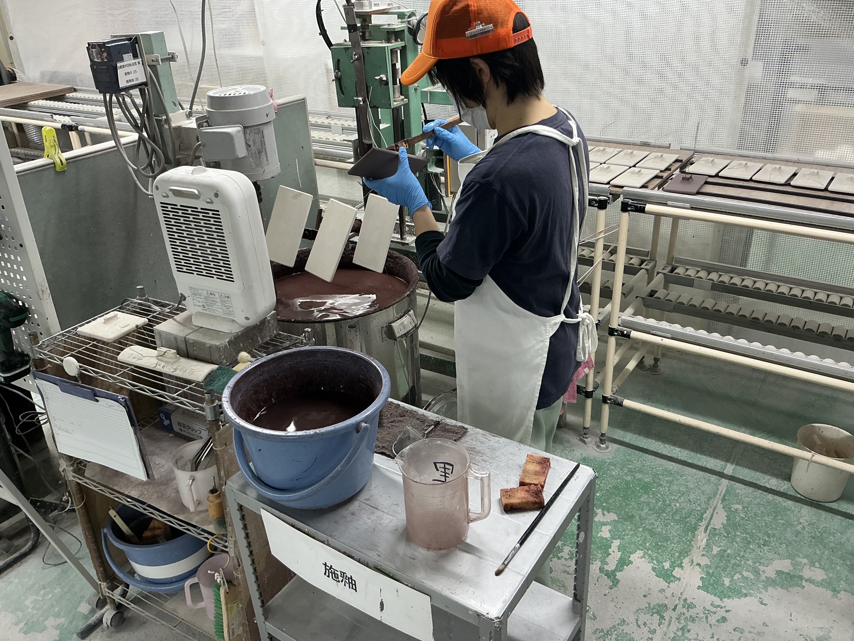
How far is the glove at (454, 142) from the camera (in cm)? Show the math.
Edge pixels: (424, 126), (478, 151)
Actual span ~ 13.5 cm
Apparent span = sqrt((478 - 424)**2 + (151 - 126)**2) = 60 px
Focal length ~ 690 px
Depth = focal length * actual span / apparent span = 690 * 13.5 / 60 = 155.2 cm
